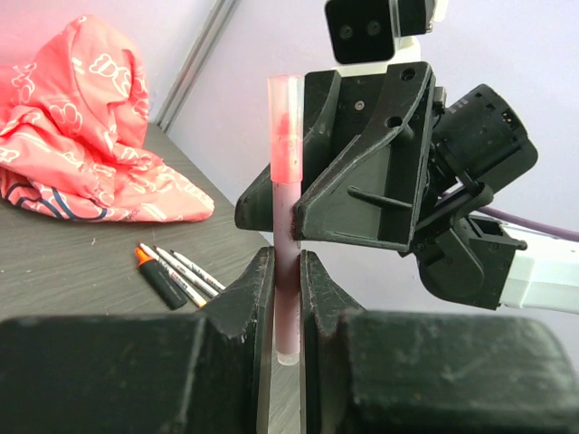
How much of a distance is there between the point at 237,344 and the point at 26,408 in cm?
2.3

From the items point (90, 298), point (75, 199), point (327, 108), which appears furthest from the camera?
point (75, 199)

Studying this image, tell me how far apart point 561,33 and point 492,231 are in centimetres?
43.3

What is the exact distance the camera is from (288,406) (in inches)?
17.06

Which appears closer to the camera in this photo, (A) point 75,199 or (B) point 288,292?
(B) point 288,292

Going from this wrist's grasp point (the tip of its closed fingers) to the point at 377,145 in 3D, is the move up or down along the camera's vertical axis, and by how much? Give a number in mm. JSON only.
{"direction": "up", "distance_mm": 51}

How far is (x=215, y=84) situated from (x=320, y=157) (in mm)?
674

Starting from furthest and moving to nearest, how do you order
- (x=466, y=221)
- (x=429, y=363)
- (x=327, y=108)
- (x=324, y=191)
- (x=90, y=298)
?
(x=90, y=298) → (x=466, y=221) → (x=327, y=108) → (x=324, y=191) → (x=429, y=363)

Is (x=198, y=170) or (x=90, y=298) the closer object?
(x=90, y=298)

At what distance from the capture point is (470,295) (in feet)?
0.88

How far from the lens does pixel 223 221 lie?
0.67 m

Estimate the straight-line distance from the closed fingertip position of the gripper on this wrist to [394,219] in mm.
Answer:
70

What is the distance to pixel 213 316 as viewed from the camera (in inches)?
3.14

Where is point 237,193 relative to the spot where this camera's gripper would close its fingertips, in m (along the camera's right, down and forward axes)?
(-0.116, -0.075, 0.648)

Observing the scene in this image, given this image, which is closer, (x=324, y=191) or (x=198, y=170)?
(x=324, y=191)

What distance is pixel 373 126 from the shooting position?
0.573 feet

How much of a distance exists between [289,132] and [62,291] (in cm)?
35.9

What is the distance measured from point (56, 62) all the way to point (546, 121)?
0.70 m

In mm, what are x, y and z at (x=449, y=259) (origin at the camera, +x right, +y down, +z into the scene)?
(117, 30, 259)

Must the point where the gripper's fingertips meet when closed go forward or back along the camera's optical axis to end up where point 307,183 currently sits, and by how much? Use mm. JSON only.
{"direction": "forward", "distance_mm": 38}

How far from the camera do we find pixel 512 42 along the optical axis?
21.44 inches

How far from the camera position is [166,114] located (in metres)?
0.84

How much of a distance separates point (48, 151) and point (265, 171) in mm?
380

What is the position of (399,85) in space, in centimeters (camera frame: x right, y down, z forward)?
(5.7, -7.0, 18.5)

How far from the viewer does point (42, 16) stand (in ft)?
1.76

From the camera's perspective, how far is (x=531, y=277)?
0.867 feet

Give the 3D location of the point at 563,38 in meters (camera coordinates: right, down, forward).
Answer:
(0.400, -0.265, 0.516)
